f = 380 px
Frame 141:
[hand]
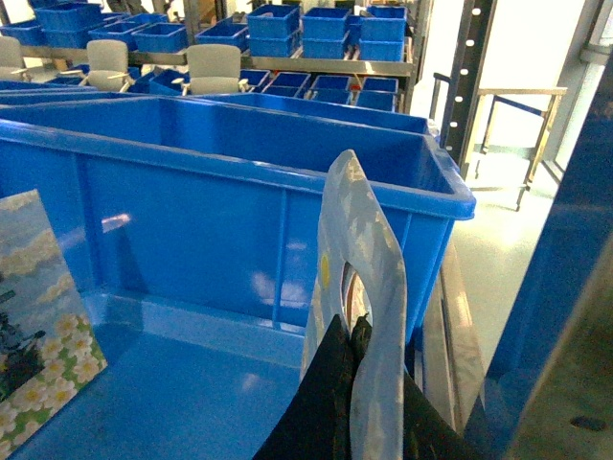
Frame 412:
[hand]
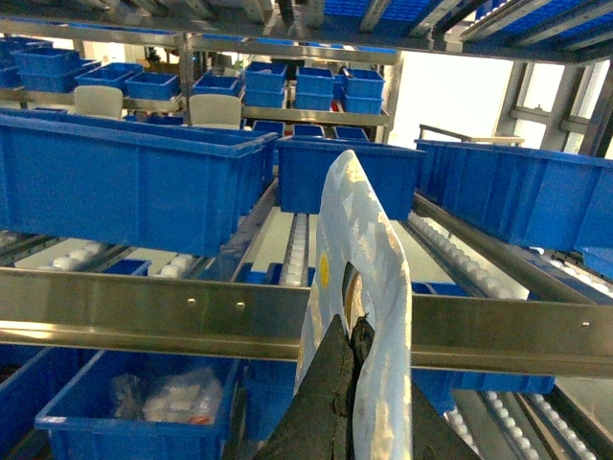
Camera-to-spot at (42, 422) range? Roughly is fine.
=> Roughly 73 centimetres
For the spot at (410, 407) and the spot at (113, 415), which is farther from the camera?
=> The spot at (113, 415)
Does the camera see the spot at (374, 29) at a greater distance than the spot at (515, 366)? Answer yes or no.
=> Yes
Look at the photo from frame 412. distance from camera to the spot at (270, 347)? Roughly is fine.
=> Roughly 48 centimetres
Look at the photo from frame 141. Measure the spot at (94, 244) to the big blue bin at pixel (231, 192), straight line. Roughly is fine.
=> Roughly 16 centimetres
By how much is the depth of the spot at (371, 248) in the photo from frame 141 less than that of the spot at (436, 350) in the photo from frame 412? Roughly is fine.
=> 40 centimetres
